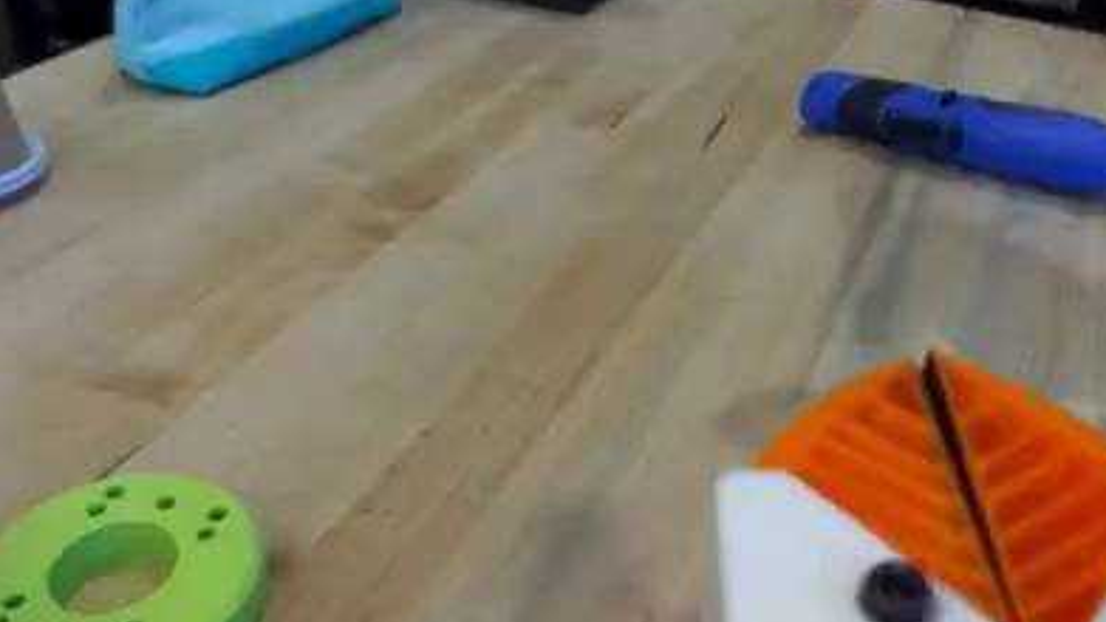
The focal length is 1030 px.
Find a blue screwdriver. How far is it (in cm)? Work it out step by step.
Position in the image: (1042, 145)
Opposite edges: (980, 169), (994, 100)
Apparent size = √((994 − 980)² + (169 − 100)²) = 70 px
True size ≈ 4.1 cm
Depth = focal length × true size / apparent size = 1030 × 4.1 / 70 = 60.3 cm
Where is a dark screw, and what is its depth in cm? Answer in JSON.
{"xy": [895, 597], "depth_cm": 10.9}
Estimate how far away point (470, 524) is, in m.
0.378
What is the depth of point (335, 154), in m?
0.594
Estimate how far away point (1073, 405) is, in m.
0.458
